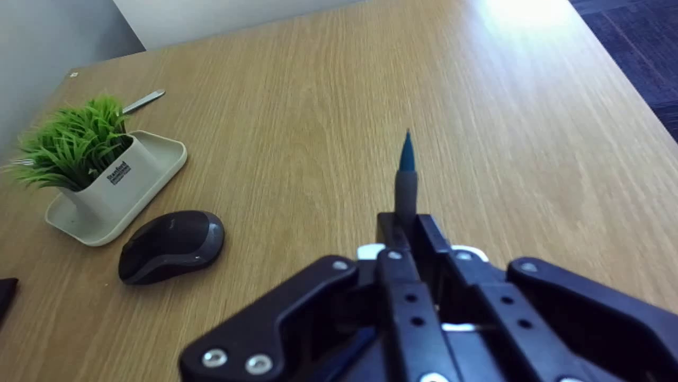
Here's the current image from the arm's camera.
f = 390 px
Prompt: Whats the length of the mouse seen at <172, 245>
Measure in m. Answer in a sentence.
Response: The object referred to as the mouse seen at <172, 245> is roughly 0.093 meters long.

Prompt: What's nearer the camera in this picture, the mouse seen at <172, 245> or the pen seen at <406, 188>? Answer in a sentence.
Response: Of the mouse seen at <172, 245> and the pen seen at <406, 188>, the one in front from the camera's view is the pen.

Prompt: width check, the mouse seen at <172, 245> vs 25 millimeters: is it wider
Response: yes

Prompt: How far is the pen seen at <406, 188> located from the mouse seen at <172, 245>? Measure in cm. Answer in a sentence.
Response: Measured point to point, the pen seen at <406, 188> and the mouse seen at <172, 245> are 23.4 centimeters apart.

